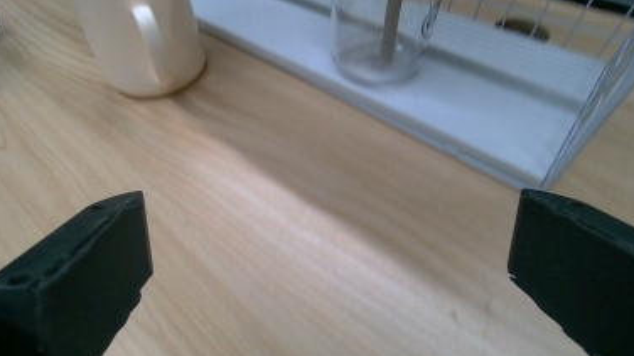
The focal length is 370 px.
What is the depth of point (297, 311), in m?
0.185
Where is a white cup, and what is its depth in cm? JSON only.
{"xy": [134, 7], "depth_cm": 23.8}
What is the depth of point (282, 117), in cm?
27.5
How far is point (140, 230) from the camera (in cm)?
7.8
